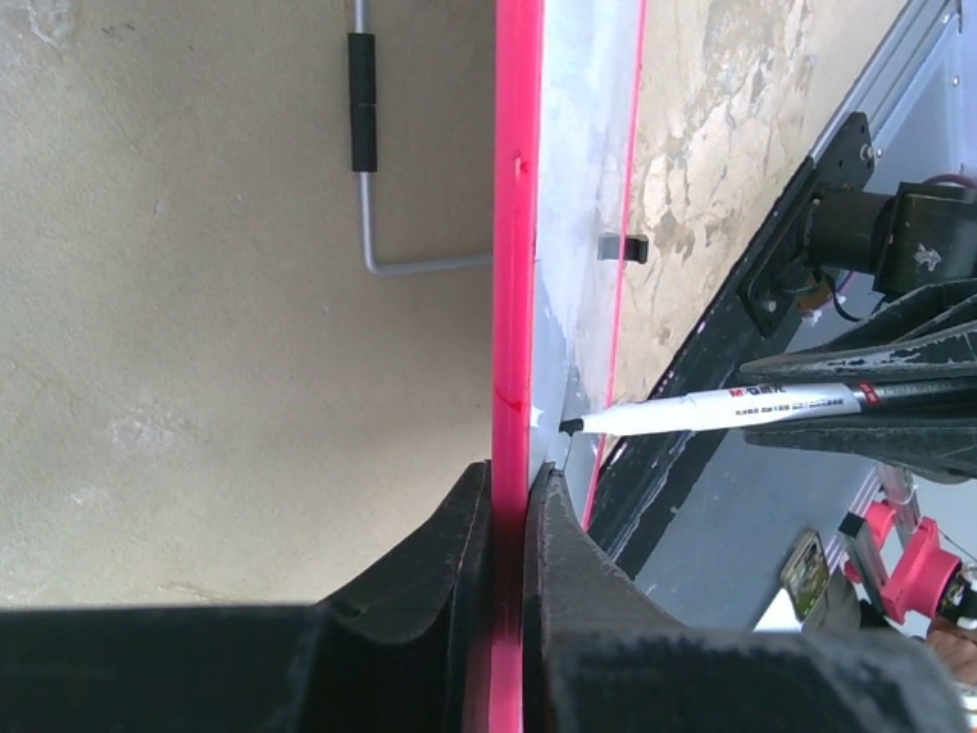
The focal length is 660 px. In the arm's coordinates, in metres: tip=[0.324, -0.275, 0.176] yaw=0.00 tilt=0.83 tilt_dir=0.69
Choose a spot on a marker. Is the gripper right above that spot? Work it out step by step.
Marker: at (765, 403)
Going straight down, the gripper lands at: (262, 322)
Offset right in the image ~ 0.064 m
Offset up in the image ~ 0.009 m (as if seen from straight overhead; perspective puts the point's pixel below the landing spot)
Image right, in the arm's axes = (cos(yaw), sin(yaw)) = (cos(0.00), sin(0.00)) = (1.000, 0.000)
Image up, in the arm's axes = (-sin(yaw), cos(yaw)) = (0.000, 1.000)
Move = offset right * image right + offset up * image up = 0.064 * (1.000, 0.000) + 0.009 * (0.000, 1.000) = (0.064, 0.009) m
Goal = tip + move = (0.324, -0.275) + (0.064, 0.009) = (0.388, -0.266) m
Length of the move = sqrt(0.064**2 + 0.009**2) = 0.065 m
Lined up (within 0.02 m)? 0.065 >= 0.02, so no
